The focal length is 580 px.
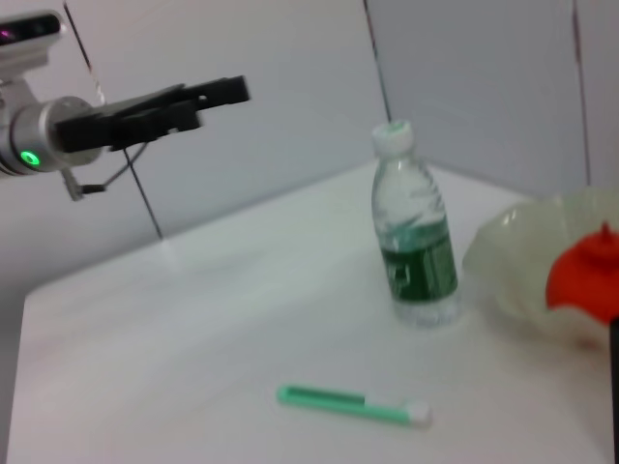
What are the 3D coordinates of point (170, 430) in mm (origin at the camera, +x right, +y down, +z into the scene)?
(-116, 158, 472)

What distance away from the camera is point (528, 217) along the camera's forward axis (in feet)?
1.786

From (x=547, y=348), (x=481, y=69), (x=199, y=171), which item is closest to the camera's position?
(x=547, y=348)

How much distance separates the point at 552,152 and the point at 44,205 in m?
0.649

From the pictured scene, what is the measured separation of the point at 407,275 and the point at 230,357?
185mm

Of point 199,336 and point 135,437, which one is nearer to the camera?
point 135,437

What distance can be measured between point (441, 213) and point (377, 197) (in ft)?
0.175

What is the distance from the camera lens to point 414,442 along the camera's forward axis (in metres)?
0.398

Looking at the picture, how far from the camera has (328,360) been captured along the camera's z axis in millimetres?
504

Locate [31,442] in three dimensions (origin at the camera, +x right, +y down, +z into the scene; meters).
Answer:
(-0.243, 0.178, 0.504)

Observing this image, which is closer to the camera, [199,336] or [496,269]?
[496,269]

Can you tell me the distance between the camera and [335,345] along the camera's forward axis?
52.1 cm

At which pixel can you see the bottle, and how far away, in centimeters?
(415, 243), 47.0 centimeters

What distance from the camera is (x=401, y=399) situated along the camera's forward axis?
437 millimetres

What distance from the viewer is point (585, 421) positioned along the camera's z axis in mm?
378

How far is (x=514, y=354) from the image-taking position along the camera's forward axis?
0.454 meters

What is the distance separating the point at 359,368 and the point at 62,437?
0.257 meters

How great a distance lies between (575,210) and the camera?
21.39 inches
